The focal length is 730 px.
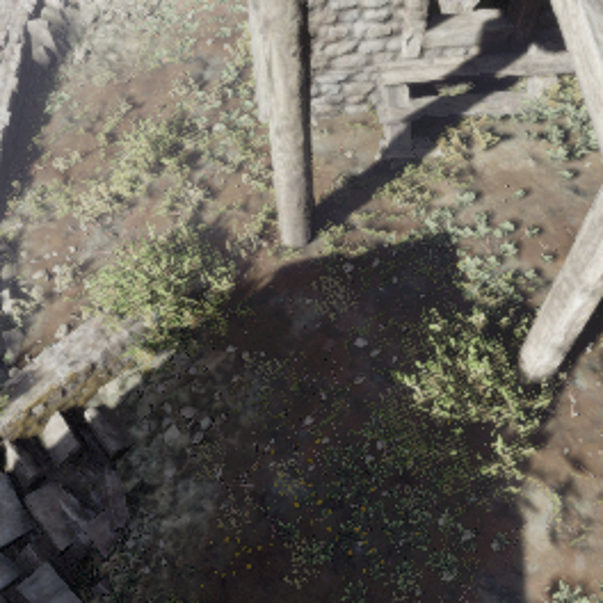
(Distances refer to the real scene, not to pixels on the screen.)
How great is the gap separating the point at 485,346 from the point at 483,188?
250cm

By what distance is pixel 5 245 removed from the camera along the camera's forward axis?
10.8m

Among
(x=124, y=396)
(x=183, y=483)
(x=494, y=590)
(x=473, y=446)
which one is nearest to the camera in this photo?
(x=494, y=590)

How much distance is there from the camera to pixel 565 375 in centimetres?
766

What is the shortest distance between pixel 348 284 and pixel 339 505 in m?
2.63

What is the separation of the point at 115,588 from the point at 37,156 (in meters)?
6.81

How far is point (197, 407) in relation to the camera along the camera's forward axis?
8799mm

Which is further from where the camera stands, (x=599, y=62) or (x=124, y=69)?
(x=124, y=69)

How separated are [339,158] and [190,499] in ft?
16.1

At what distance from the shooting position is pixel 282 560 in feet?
25.4

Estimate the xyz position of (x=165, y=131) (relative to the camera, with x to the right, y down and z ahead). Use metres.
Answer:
(-2.00, -2.65, 11.42)

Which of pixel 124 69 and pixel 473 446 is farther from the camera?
pixel 124 69

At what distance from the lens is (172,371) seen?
29.8 ft

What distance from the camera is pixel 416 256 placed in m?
9.02

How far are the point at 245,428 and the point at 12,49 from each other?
26.5ft

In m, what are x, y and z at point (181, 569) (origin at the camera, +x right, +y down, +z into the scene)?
(-1.17, 2.74, 8.00)

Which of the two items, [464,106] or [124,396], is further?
[464,106]

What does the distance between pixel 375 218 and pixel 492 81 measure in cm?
283

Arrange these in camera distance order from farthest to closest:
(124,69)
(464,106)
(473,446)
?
1. (124,69)
2. (464,106)
3. (473,446)

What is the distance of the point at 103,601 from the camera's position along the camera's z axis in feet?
26.5

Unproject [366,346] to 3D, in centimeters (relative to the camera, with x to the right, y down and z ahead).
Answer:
(80, 49, 847)

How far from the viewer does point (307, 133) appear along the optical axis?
306 inches

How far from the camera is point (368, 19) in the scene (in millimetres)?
9195
